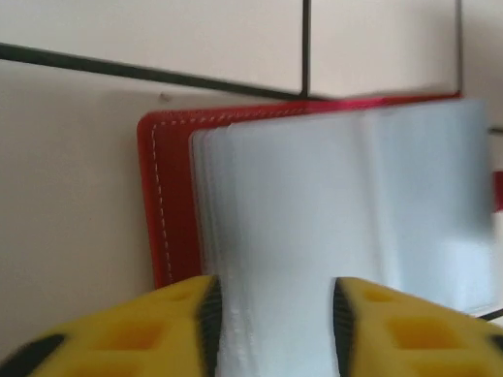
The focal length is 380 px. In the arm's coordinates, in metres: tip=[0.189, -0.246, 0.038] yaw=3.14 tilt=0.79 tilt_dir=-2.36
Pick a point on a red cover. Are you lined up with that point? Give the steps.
Red cover: at (164, 132)
Spot straight below the gripper: (232, 275)
Error right in the image ≈ -0.021 m
Error up in the image ≈ 0.041 m
Image right, in the arm's axes = (cos(yaw), sin(yaw)) = (cos(3.14), sin(3.14)) = (-1.000, 0.002)
Image up, in the arm's axes = (-sin(yaw), cos(yaw)) = (-0.002, -1.000)
Move = error right · image right + error up · image up = -0.021 · (-1.000, 0.002) + 0.041 · (-0.002, -1.000) = (0.021, -0.041) m
Goal = tip + move = (0.189, -0.246) + (0.021, -0.041) = (0.210, -0.287) m
Length of the move = √(0.021² + (-0.041)²) = 0.046 m
Lined up (within 0.02 m)? 0.046 ≥ 0.02, so no
